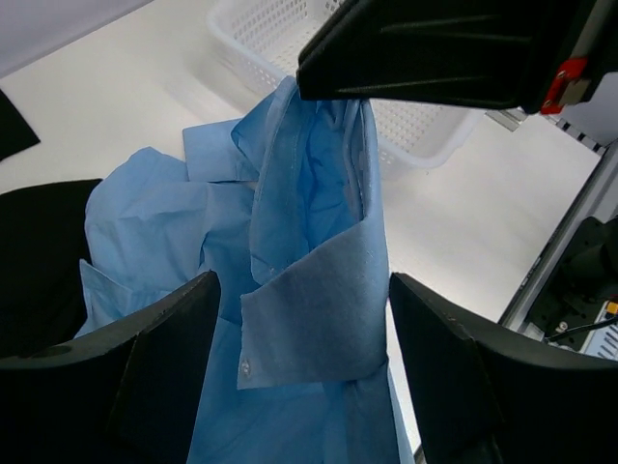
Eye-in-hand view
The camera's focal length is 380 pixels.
Operator: From the surface at column 181, row 353, how far is the surface at column 483, row 280 in cm? Roughly is fine.
Robot: 46
Operator: Compare the depth of the surface at column 16, row 220 and the surface at column 483, row 280. Which is farther?
Robot: surface at column 483, row 280
Operator: Please compare the surface at column 181, row 353 and the surface at column 2, row 354 and say which is nearer to the camera.
Robot: surface at column 181, row 353
Operator: In this picture, how far from the camera is the surface at column 287, row 233 in cm? Roughly is fine.
Robot: 18
Operator: Which is nearer to the camera, would you say: the surface at column 8, row 255 or the surface at column 195, row 100?
Robot: surface at column 8, row 255
Operator: Compute the norm of the vector from the surface at column 2, row 354 to the surface at column 195, row 100. Give it in cm. Roughly is fine.
Robot: 38
